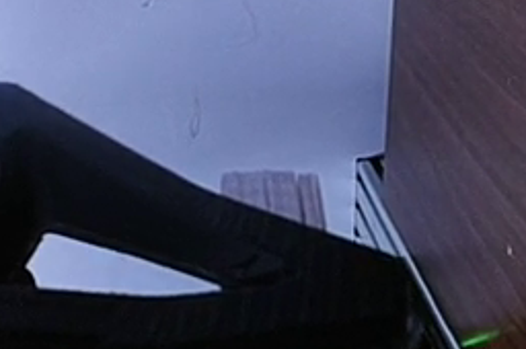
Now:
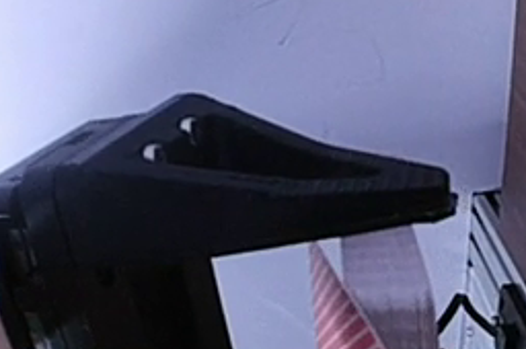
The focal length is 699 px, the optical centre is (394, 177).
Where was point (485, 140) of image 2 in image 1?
[367, 102]
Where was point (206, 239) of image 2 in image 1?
moved
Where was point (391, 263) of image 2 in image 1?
moved
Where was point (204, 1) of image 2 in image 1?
out of view
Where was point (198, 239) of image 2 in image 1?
moved
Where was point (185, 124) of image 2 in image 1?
moved
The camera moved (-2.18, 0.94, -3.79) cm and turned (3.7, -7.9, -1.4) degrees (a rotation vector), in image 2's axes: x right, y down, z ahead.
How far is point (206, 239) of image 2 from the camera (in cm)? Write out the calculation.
Match in image 1: it moved, so can't triangulate
Estimated depth ~ 13.7 cm
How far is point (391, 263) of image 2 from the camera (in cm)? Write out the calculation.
Match in image 1: it moved, so can't triangulate
Estimated depth ~ 13.5 cm
